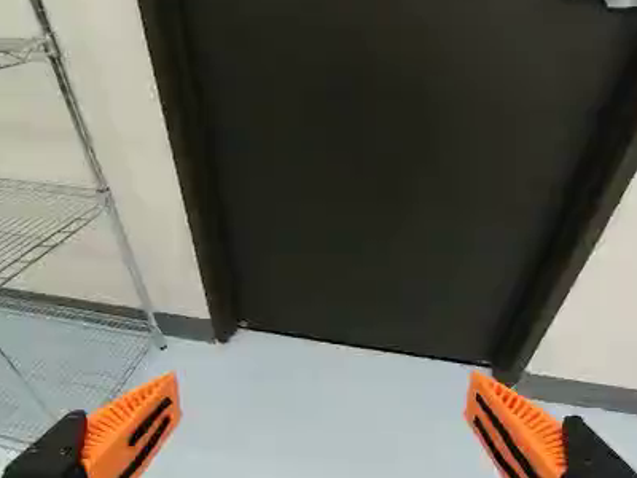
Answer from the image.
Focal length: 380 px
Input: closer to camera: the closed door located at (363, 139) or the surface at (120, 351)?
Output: the closed door located at (363, 139)
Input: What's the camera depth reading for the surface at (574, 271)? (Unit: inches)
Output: 36.2 in
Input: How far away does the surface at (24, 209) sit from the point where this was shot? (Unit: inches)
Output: 44.7 in
